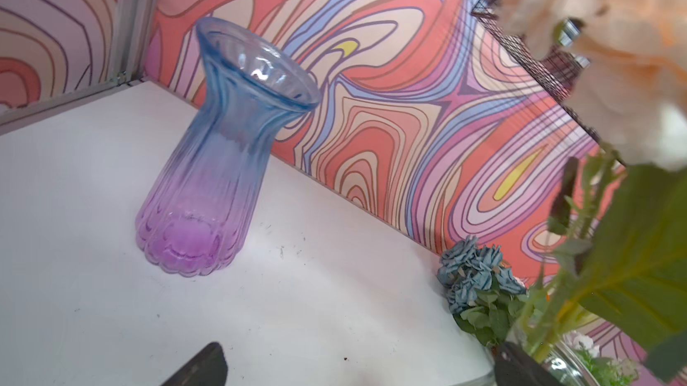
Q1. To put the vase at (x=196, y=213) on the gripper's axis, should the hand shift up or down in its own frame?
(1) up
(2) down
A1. 2

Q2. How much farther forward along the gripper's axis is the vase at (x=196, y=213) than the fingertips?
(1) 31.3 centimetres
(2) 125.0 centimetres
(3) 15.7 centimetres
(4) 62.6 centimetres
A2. 3

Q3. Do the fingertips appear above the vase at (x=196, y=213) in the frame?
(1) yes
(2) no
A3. 2

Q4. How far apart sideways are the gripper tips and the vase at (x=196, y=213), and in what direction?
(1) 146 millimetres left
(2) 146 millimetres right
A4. 1

